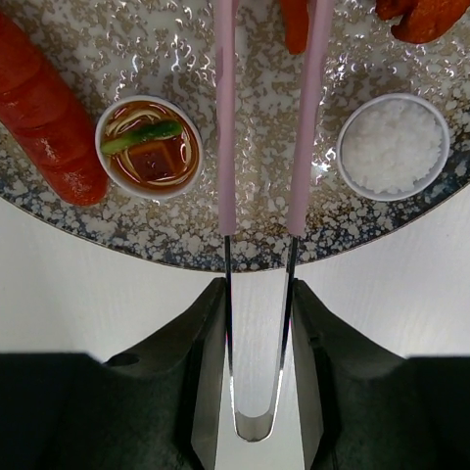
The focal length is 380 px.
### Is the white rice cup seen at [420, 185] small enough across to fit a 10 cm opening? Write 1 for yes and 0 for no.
1

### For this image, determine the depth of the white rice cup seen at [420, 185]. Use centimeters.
15.3 cm

